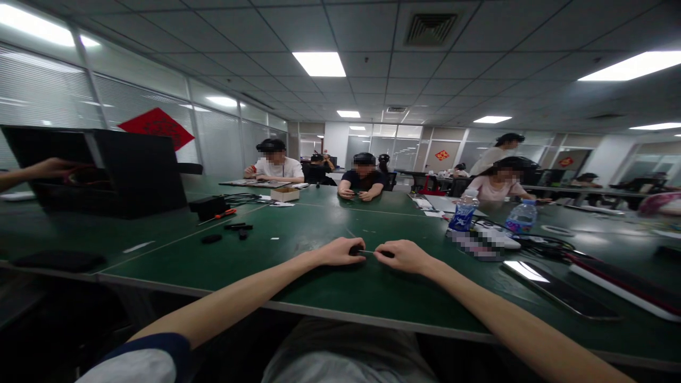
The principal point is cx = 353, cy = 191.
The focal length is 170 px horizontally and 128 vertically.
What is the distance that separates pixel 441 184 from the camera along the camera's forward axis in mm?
3966

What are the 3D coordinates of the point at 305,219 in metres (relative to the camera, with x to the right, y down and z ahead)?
(-0.197, 0.149, 0.672)

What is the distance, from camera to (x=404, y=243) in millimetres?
373

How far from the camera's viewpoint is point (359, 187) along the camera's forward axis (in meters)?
1.50

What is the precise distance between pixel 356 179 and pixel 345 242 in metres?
1.09

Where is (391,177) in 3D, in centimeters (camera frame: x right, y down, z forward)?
(63.3, -32.8, 272.4)

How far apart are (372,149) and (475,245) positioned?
5.70 m

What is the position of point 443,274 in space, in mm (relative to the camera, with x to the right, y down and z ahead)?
(164, 201, 302)

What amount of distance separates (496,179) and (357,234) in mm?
1500

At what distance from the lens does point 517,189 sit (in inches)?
59.96

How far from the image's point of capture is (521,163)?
1.23 m

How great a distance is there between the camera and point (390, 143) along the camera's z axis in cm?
566.9

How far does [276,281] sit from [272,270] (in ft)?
0.09

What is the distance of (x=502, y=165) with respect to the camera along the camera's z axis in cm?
136.7

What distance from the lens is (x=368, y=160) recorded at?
51.29 inches

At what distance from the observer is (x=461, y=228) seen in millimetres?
619
